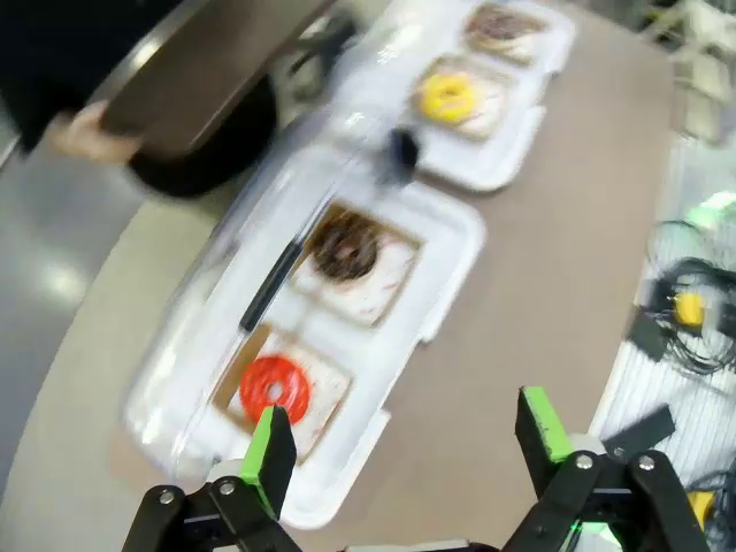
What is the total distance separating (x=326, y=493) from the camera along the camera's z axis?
46.6 centimetres

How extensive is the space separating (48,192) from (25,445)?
1394mm

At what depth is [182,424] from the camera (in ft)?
1.65

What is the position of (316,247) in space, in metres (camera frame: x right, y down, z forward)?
(-0.067, -0.045, 0.550)

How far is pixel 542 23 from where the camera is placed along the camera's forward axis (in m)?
0.63

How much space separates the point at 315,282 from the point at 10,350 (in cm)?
209.4

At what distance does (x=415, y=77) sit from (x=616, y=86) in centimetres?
38.6

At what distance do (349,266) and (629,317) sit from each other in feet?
1.32

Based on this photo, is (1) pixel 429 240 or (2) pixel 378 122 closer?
(1) pixel 429 240

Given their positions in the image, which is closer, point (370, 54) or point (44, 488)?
point (370, 54)

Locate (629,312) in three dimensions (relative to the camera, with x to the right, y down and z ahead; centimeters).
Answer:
(37.2, 4.3, 50.9)

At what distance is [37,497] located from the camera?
131.6 cm

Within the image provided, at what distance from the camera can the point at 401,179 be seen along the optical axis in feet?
1.80

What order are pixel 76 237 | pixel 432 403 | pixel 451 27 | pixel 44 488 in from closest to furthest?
pixel 432 403
pixel 451 27
pixel 44 488
pixel 76 237

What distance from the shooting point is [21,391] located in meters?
1.50

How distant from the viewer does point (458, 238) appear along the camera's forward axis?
54.8 cm

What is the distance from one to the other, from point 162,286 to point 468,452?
4.832 ft

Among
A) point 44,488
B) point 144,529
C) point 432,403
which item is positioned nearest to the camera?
point 144,529

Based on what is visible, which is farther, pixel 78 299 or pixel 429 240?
pixel 78 299

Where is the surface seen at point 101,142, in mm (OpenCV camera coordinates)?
(-367, -193, 472)

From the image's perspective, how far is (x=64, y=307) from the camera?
1.61 metres

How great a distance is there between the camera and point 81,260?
1.68 metres

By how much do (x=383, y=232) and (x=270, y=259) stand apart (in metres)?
0.16
